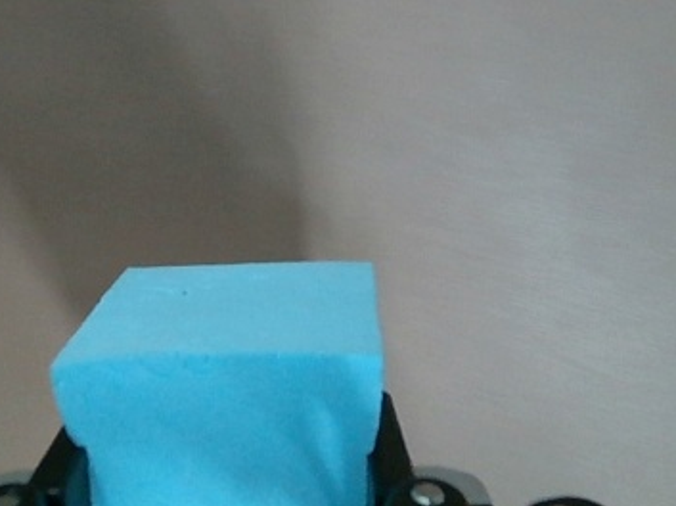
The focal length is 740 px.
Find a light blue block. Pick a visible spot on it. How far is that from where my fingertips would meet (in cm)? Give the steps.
Where the fingertips would meet: at (234, 424), depth ≈ 16.4 cm
Light blue block: at (217, 390), depth ≈ 13.0 cm
Forward = object depth − fingertip depth = 13.0 − 16.4 = -3.4 cm
Right of the fingertips ≈ -0.1 cm
Down from the fingertips ≈ -1.9 cm
Straight-line distance = √(forward² + right² + down²) = √((-3.4)² + (-0.1)² + (-1.9)²) = 3.9 cm
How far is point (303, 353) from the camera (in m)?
0.13
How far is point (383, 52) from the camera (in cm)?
21.7
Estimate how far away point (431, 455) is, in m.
0.23
